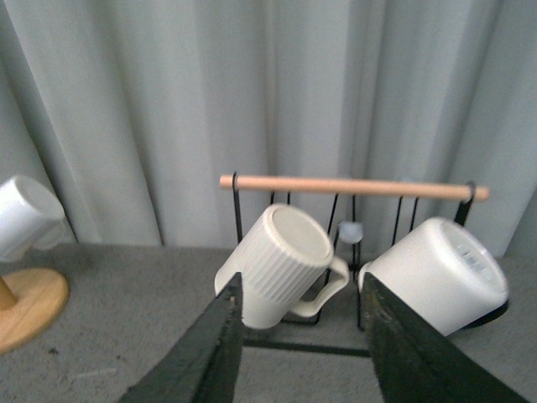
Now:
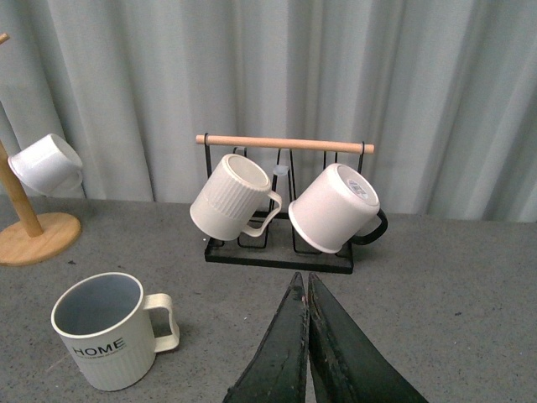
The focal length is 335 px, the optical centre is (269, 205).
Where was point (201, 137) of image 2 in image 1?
[228, 179]
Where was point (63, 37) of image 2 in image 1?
[26, 39]
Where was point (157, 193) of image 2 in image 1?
[166, 234]
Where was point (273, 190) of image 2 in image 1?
[335, 253]
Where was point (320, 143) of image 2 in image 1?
[406, 188]
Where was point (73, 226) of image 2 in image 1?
[57, 290]
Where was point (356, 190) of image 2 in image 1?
[475, 265]
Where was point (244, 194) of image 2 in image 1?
[300, 273]
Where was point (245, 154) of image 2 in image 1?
[289, 199]
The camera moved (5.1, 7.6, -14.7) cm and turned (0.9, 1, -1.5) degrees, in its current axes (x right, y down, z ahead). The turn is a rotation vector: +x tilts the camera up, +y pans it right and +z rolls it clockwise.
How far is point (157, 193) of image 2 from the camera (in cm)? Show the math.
In image 1: (166, 234)
Lens distortion: small
Without the rotation = (166, 234) rotated by (-0.9, -1, 1.5) degrees = (159, 237)
Disparity in y = 237 - 193 = 44 px
Pixels from centre = 237 - 205 = 32 px
Depth = (focal length * move down - pixels from centre * move ahead) / disparity = (335 * 7.6 - 32 * (-14.7)) / 44 = (2546 - (-470.4)) / 44 = 3016.4 / 44 = 68.6 cm
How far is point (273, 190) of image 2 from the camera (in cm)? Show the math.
In image 1: (335, 253)
Lens distortion: small
Without the rotation = (335, 253) rotated by (-0.9, -1, 1.5) degrees = (328, 260)
Disparity in y = 260 - 190 = 70 px
Pixels from centre = 260 - 205 = 55 px
Depth = (focal length * move down - pixels from centre * move ahead) / disparity = (335 * 7.6 - 55 * (-14.7)) / 70 = (2546 - (-808.5)) / 70 = 3354.5 / 70 = 47.9 cm
